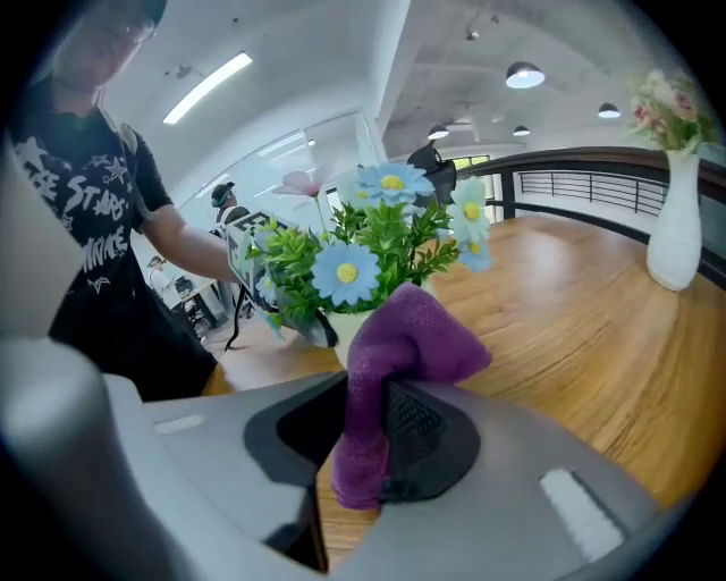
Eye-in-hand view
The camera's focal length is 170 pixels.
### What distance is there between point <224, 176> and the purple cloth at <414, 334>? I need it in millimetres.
3761 millimetres

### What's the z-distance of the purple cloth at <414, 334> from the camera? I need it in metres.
0.102 metres

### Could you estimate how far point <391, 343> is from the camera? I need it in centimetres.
10.2 centimetres

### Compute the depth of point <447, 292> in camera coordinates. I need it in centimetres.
25.0 centimetres

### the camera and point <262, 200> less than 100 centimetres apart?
no

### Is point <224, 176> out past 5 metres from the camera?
no

